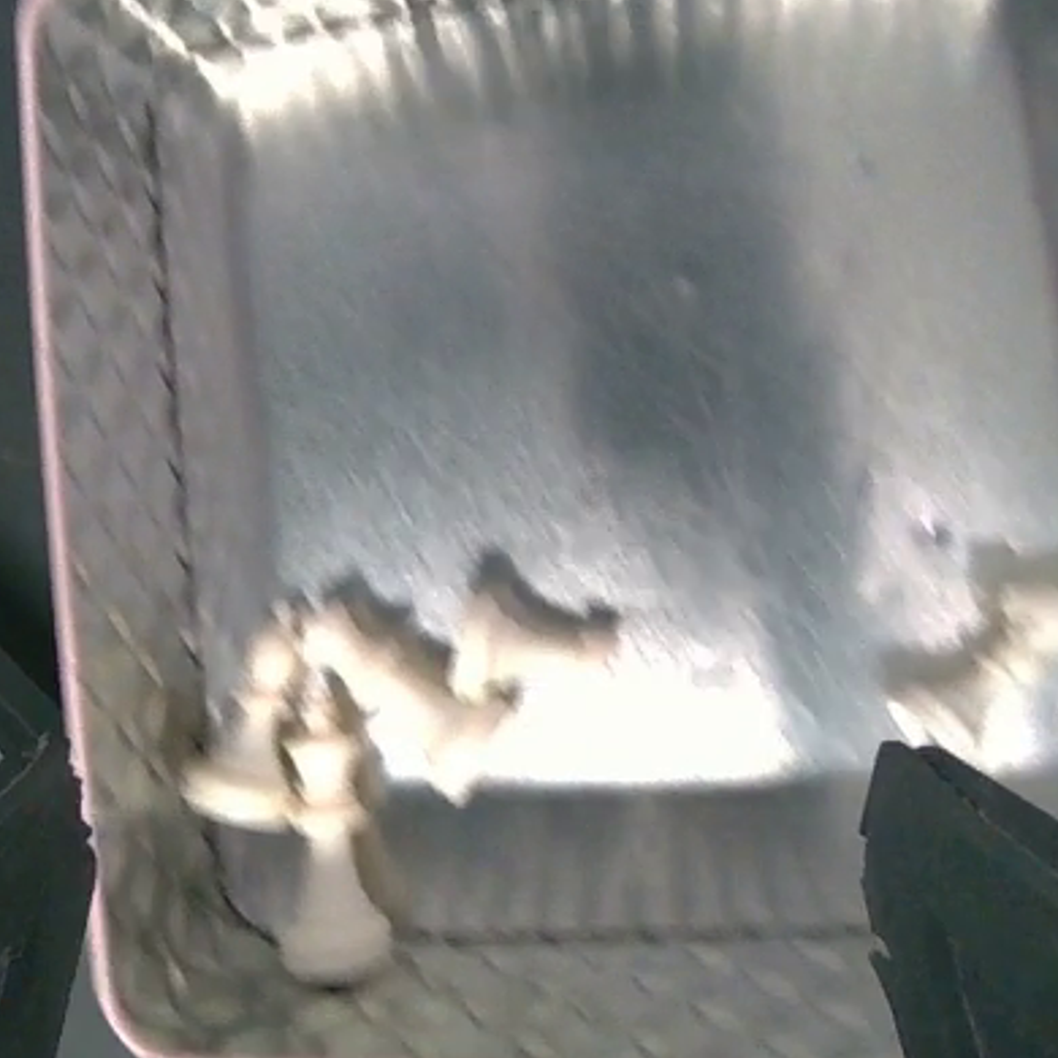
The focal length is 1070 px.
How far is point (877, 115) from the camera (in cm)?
18.2
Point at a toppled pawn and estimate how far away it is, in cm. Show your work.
Position in the image: (337, 937)
Endpoints: (335, 709), (335, 986)
Span in the image = 986 - 709 = 277 px
Physical span ~ 4.5 cm
Depth = focal length * physical span / span in the image = 1070 * 4.5 / 277 = 17.4 cm
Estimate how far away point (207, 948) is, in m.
0.18
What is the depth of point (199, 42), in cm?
19.4
